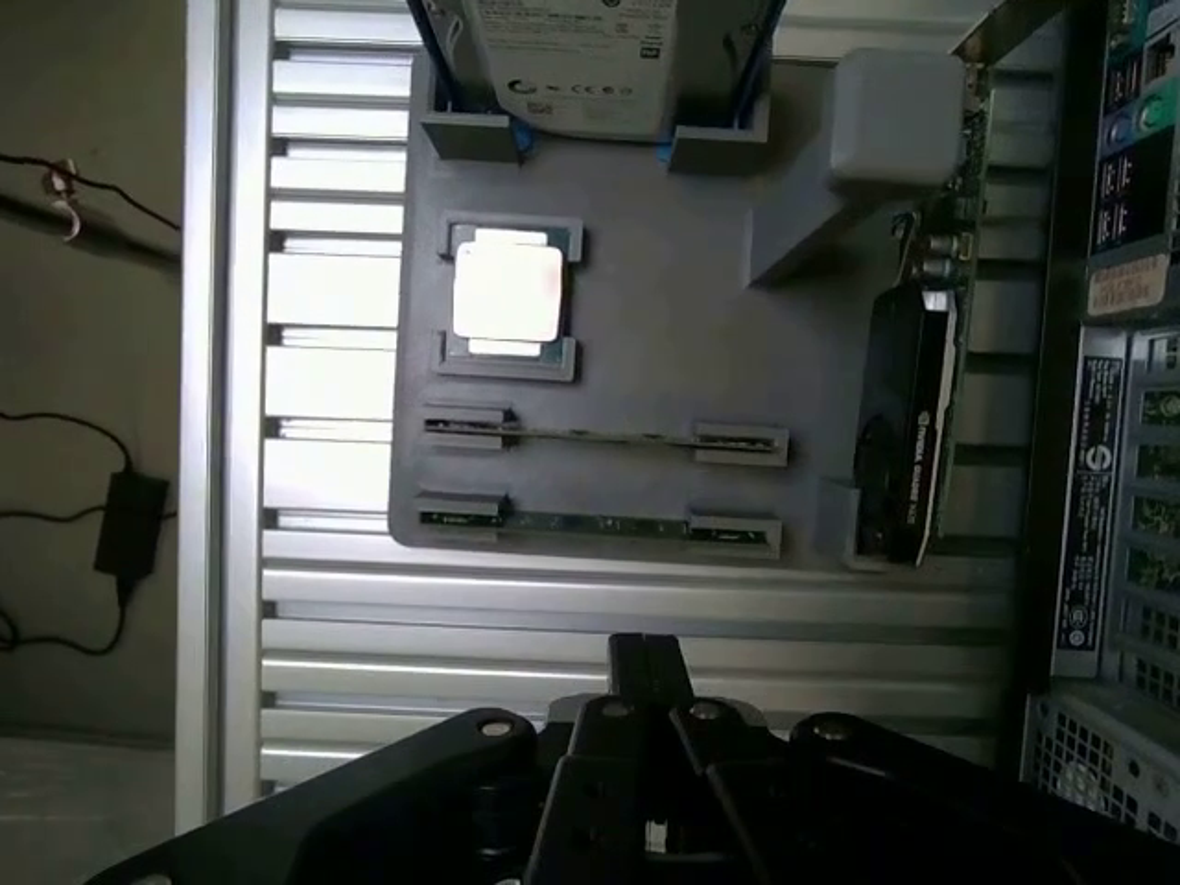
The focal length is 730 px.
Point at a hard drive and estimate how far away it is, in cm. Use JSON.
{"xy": [583, 69], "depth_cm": 23.7}
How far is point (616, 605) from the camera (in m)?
0.314
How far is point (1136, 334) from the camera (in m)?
0.282
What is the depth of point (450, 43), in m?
0.230
